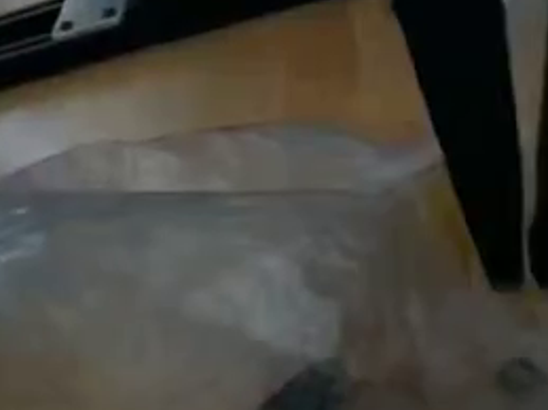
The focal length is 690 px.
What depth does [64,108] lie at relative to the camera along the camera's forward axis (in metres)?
0.446

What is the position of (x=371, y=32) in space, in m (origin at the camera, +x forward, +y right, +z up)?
(0.400, 0.057, 0.098)

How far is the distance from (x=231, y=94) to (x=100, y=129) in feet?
0.262

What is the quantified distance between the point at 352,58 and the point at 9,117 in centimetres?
22.4

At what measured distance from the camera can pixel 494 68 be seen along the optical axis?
3.27 inches

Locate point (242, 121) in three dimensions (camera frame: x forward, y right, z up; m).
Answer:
(0.374, -0.016, 0.044)

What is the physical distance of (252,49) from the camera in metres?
0.427

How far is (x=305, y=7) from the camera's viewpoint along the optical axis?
0.444 m

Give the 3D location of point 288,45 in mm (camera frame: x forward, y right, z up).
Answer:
(418, 10, 94)

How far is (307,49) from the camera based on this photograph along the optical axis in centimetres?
40.9

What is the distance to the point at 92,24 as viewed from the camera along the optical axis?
46.2 centimetres

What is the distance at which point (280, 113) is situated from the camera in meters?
0.371

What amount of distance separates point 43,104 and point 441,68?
1.350ft

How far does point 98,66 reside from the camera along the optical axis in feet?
1.547

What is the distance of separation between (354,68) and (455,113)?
0.302 meters

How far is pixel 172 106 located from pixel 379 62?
0.398ft

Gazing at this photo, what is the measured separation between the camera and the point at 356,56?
0.388 m
